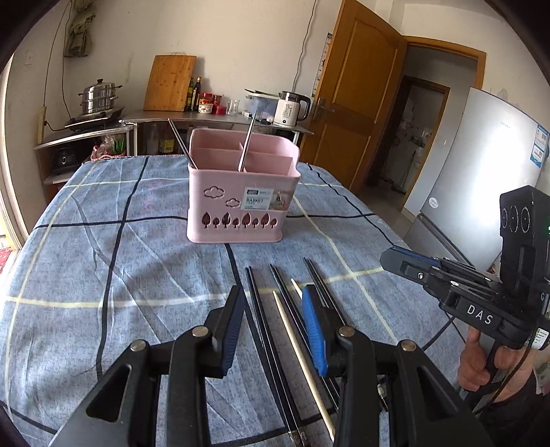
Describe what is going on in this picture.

Black grippers reach over a kitchen table with a plaid cloth, where chopsticks lie loose in front of a pink container holding a couple more.

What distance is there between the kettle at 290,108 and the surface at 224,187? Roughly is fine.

115cm.

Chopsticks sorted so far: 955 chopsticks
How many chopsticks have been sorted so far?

955 chopsticks

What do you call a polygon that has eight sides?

A polygon with eight sides is called an octagon.

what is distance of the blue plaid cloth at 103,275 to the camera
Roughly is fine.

19cm.

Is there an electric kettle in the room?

Yes, there is.

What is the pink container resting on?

The pink container is on the table covered with a plaid cloth.

